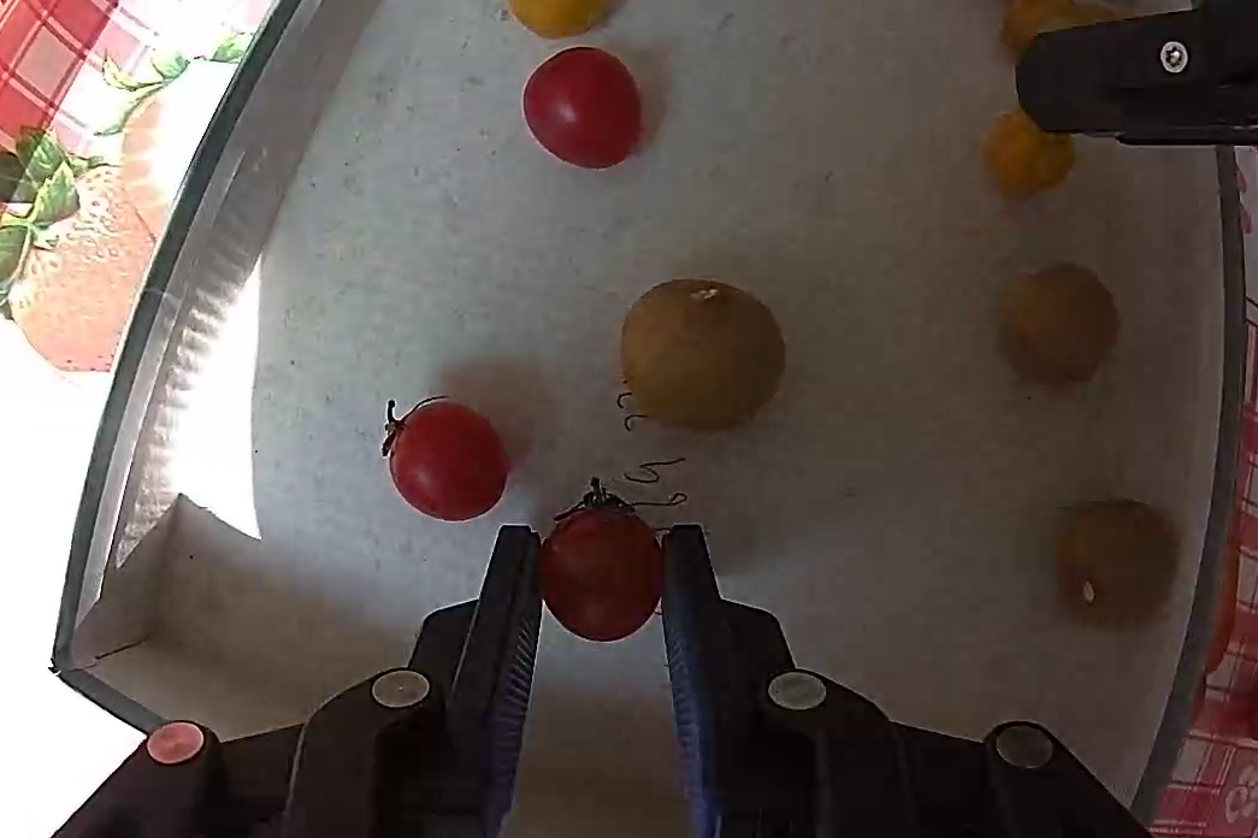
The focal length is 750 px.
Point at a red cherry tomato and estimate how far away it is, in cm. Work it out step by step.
Location: (444, 450)
Edge pixels: (387, 459), (507, 459)
Size in pixels = 507 − 387 = 120 px
Actual size ≈ 2.1 cm
Depth = focal length × actual size / size in pixels = 750 × 2.1 / 120 = 13.1 cm
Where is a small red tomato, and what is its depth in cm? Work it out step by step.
Location: (578, 102)
Edge pixels: (523, 107), (641, 107)
Size in pixels = 641 − 523 = 118 px
Actual size ≈ 2.2 cm
Depth = focal length × actual size / size in pixels = 750 × 2.2 / 118 = 14.0 cm
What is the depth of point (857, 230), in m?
0.148
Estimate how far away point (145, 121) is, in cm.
14.1
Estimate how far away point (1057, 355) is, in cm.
13.0
